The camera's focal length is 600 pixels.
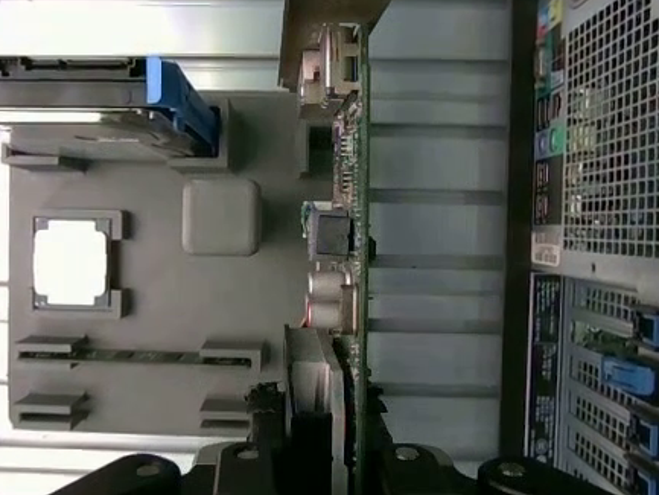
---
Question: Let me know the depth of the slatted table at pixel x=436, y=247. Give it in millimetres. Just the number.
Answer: 372

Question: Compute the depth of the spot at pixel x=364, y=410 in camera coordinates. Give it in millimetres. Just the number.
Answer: 123

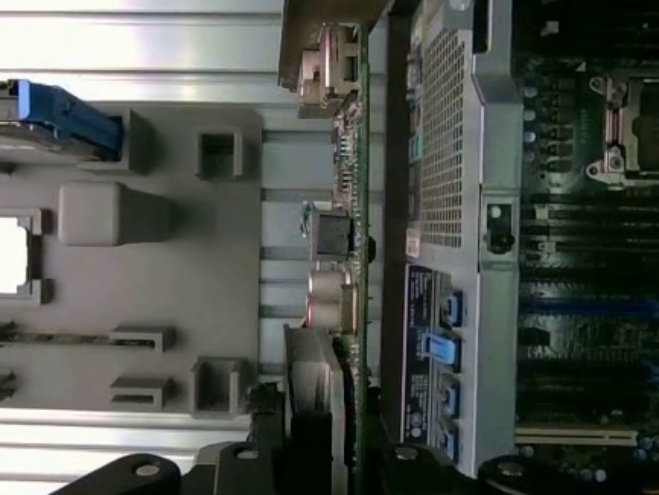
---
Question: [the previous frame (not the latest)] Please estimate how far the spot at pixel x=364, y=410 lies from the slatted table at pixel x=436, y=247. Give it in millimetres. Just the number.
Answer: 258

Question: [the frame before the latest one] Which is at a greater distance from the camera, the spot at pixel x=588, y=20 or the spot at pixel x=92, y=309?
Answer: spot at pixel x=92, y=309

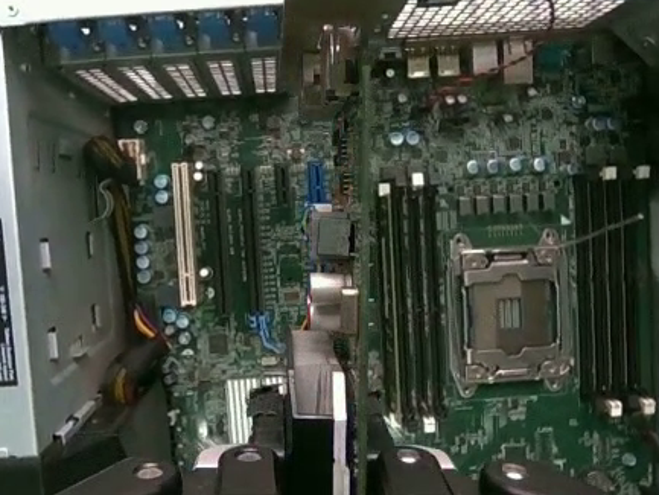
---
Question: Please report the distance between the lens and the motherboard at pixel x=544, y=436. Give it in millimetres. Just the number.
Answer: 392

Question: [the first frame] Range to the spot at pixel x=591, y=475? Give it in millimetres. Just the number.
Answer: 324

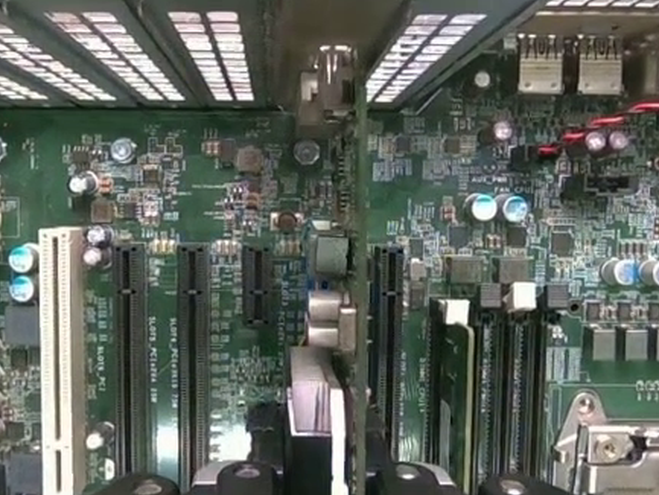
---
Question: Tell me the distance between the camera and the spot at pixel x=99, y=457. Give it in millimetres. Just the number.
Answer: 190

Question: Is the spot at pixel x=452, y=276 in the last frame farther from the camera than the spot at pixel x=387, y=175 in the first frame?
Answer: No.

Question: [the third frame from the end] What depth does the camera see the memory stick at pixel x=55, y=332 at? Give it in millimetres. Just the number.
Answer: 396

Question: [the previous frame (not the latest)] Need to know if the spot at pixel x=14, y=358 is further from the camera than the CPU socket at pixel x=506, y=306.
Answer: No.

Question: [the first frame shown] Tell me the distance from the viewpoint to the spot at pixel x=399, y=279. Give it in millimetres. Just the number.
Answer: 372

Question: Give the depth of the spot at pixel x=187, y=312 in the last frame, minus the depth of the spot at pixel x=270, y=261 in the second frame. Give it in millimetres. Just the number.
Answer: -219

